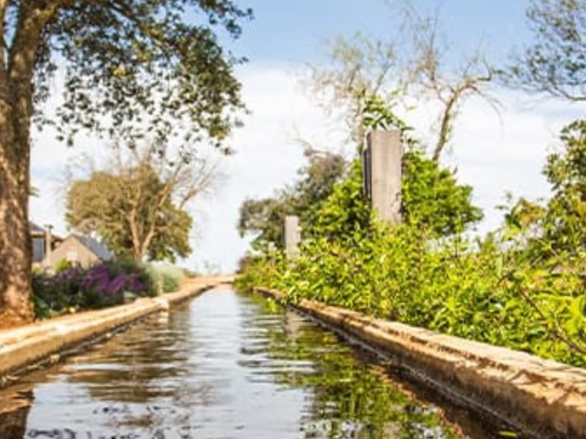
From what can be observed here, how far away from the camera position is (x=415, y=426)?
5.21m

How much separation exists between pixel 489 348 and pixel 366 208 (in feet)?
29.3

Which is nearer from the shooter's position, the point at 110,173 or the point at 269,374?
the point at 269,374

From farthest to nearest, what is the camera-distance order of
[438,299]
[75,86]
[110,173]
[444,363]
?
[110,173], [75,86], [438,299], [444,363]

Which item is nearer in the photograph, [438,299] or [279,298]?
[438,299]

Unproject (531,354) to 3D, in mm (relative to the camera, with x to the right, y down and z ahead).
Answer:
(1619, 926, 6280)

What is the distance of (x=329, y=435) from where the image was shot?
489 centimetres

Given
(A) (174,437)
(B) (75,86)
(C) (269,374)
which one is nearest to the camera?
(A) (174,437)

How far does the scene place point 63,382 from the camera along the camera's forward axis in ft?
25.0

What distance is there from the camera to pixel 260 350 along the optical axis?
10.4m

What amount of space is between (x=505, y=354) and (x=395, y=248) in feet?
18.5

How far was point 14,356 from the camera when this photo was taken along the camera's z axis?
8478mm

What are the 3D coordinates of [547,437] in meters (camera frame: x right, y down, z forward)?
(1.26, 1.08, 4.56)

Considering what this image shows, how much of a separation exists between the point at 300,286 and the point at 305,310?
8.53 feet

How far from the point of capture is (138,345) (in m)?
11.7

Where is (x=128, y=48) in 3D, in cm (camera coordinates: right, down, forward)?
(-292, -302, 1572)

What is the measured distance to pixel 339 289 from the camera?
15.1 meters

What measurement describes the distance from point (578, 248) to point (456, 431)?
2.79 meters

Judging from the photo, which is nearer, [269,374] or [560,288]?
[560,288]

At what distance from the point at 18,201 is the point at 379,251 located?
215 inches

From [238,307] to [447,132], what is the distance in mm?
13116

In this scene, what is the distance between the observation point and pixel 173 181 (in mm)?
59802

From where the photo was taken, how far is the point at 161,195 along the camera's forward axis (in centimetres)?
5898
